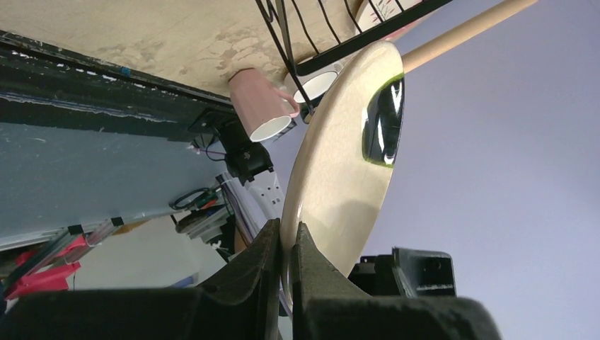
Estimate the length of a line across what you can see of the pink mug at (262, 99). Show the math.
Real span ≈ 12.6 cm
Endpoints: (247, 68), (279, 132)
Span in the image = √((279 − 247)² + (132 − 68)²) = 72 px
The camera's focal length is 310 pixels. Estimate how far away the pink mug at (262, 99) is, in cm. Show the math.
Distance from the camera = focal length × real span / span in the image = 310 × 12.6 / 72 = 54.2 cm
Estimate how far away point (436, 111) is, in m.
0.80
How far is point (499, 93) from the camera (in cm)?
74.3
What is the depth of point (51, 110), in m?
0.39
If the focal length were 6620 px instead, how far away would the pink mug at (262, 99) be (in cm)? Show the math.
Distance from the camera = focal length × real span / span in the image = 6620 × 12.6 / 72 = 1158.5 cm
